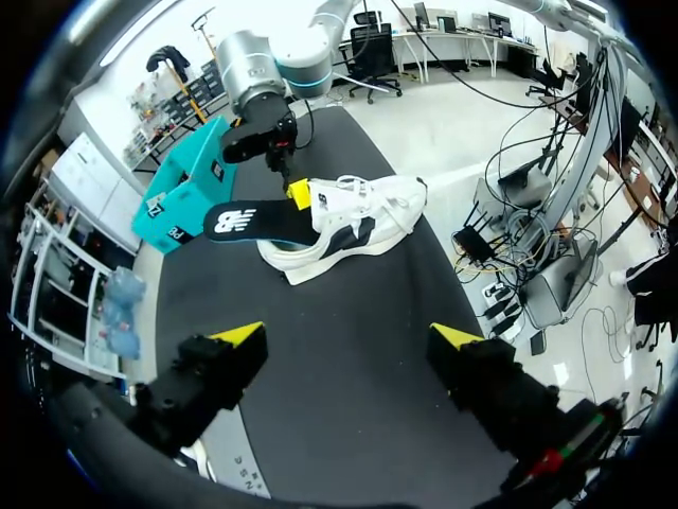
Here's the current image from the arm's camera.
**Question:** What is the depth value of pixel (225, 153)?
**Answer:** 25.6 centimeters

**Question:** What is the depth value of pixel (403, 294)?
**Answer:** 32.3 centimeters

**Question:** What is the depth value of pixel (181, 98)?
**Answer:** 169.8 centimeters

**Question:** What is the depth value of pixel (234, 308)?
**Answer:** 38.4 centimeters

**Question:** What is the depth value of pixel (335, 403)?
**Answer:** 26.6 centimeters

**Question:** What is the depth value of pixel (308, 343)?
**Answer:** 32.1 centimeters

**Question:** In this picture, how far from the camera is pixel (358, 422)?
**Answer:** 24.4 centimeters

